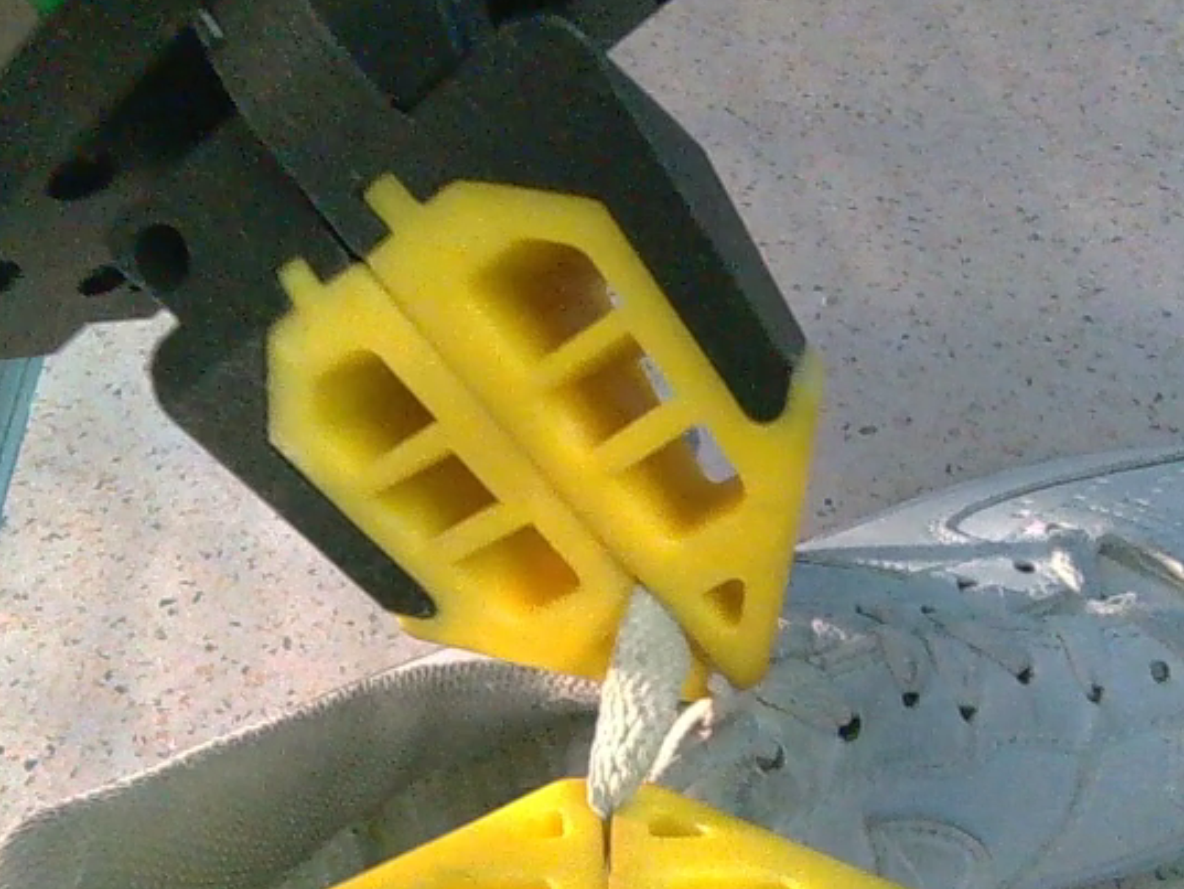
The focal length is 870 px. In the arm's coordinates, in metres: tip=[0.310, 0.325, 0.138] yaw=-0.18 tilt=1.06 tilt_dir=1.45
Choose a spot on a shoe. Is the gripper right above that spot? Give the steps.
Shoe: at (1026, 691)
Where the gripper would land: (609, 828)
Error right in the image ~ 0.064 m
Error up in the image ~ 0.031 m
Image right, in the arm's axes = (cos(yaw), sin(yaw)) = (cos(-0.18), sin(-0.18)) = (0.984, -0.179)
Image up, in the arm's axes = (-sin(yaw), cos(yaw)) = (0.179, 0.984)
Move = error right * image right + error up * image up = 0.064 * (0.984, -0.179) + 0.031 * (0.179, 0.984) = (0.069, 0.019) m
New position = tip + move = (0.310, 0.325) + (0.069, 0.019) = (0.379, 0.344) m
Distance to move = sqrt(0.069**2 + 0.019**2) = 0.072 m
Lined up (within 0.02 m)? 0.072 >= 0.02, so no
